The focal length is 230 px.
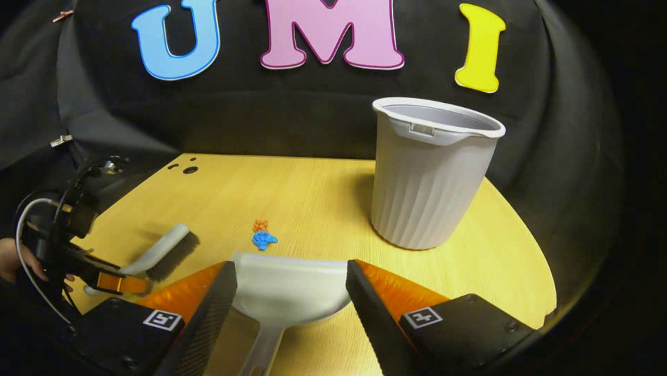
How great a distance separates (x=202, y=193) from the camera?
19.54 inches

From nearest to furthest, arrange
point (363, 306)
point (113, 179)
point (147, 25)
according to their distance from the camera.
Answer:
point (363, 306), point (147, 25), point (113, 179)

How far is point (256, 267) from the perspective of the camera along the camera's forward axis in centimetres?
32.1

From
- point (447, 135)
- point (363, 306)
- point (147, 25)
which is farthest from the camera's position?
point (147, 25)

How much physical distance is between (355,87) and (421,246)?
42.5 centimetres

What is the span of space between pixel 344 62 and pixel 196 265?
0.57 meters

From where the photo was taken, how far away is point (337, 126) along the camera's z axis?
58.2 cm

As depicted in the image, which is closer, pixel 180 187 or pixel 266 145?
pixel 180 187

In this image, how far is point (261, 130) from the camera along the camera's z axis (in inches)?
23.42

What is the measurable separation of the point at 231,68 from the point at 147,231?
0.49 meters

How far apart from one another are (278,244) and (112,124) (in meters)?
0.78

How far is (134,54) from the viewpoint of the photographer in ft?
1.13

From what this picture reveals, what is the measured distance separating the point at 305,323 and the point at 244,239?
21.2 cm

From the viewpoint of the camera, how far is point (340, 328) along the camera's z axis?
254 mm

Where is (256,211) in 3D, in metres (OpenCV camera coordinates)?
(-0.165, 0.059, 0.461)

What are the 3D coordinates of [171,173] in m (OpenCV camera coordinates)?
(-0.507, -0.040, 0.572)

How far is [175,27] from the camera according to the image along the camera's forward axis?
321 mm

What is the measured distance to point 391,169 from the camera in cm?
31.6

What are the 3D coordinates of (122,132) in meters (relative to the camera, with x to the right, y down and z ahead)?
(-0.751, -0.211, 0.510)

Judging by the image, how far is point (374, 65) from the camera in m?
0.45

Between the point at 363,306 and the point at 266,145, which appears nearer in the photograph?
the point at 363,306

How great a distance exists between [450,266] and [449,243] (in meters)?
0.06

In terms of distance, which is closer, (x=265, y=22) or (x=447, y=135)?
(x=447, y=135)
